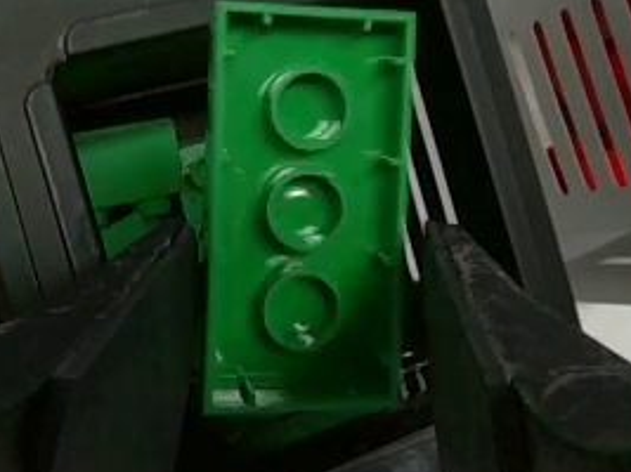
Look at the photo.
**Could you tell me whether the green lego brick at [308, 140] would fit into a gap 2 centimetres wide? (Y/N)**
N.

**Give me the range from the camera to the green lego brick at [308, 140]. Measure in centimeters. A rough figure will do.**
15 centimetres.

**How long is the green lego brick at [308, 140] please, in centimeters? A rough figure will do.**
6 centimetres.

